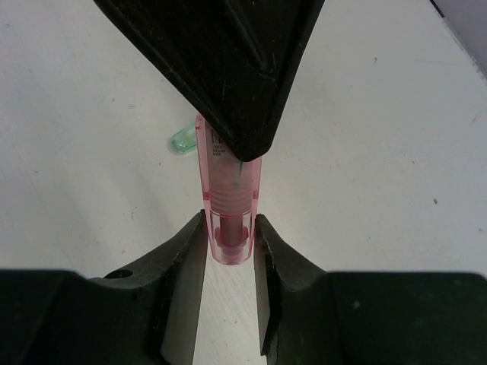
Q: Is the pink marker within a radius of 2 inches around the gripper fingertips? (yes/no)
A: Yes.
